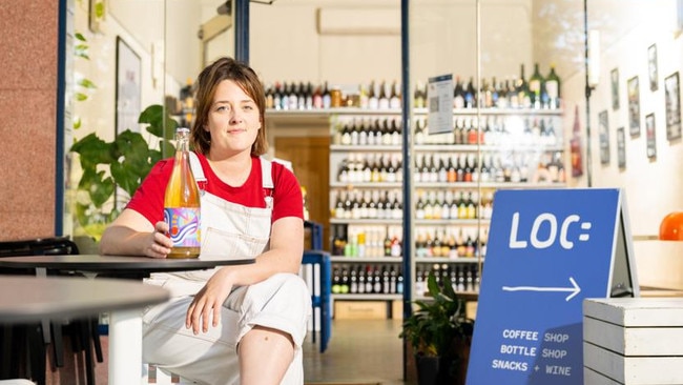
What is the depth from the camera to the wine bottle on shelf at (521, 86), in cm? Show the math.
Opposite edges: (521, 64), (525, 108)
Physical size parallel to the image plane ≈ 25.4 cm
Size in pixels = √((525 - 521)² + (108 - 64)²) = 44 px
Focal length ≈ 970 px
Distance = focal length · physical size / size in pixels = 970 · 25.4 / 44 = 560.0 cm
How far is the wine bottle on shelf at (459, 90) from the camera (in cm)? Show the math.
Opposite edges: (459, 77), (459, 108)
Physical size parallel to the image plane ≈ 17.9 cm
Size in pixels = 108 - 77 = 31 px
Distance = focal length · physical size / size in pixels = 970 · 17.9 / 31 = 560.1 cm
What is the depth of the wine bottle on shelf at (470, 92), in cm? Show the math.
Opposite edges: (470, 77), (472, 108)
Physical size parallel to the image plane ≈ 17.5 cm
Size in pixels = √((472 - 470)² + (108 - 77)²) = 31 px
Distance = focal length · physical size / size in pixels = 970 · 17.5 / 31 = 547.6 cm
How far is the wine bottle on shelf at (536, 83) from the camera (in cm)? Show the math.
Opposite edges: (538, 64), (533, 106)
Physical size parallel to the image plane ≈ 24.2 cm
Size in pixels = √((538 - 533)² + (106 - 64)²) = 42 px
Distance = focal length · physical size / size in pixels = 970 · 24.2 / 42 = 558.9 cm
